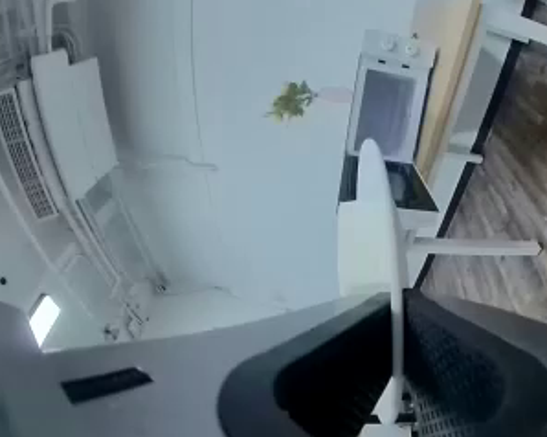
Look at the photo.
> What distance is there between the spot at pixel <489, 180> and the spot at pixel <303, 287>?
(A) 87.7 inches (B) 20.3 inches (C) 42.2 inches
A
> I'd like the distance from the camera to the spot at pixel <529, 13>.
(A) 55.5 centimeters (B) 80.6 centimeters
B
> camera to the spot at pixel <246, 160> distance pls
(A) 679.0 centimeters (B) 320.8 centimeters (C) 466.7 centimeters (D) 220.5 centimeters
D
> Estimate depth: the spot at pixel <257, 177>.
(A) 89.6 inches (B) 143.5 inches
A
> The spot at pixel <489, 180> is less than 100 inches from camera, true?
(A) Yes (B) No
A
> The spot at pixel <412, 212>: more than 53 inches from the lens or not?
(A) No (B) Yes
A
